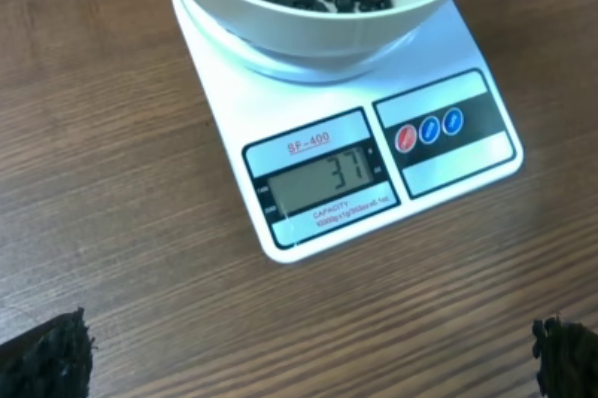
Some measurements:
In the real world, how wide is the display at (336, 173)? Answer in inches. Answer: 0.8 inches
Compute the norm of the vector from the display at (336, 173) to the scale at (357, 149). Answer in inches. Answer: 0.7 inches
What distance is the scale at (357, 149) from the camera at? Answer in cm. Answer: 25.2 centimetres
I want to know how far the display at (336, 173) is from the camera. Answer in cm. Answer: 24.8 centimetres
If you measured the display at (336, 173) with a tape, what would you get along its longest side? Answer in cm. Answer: 5.1 centimetres
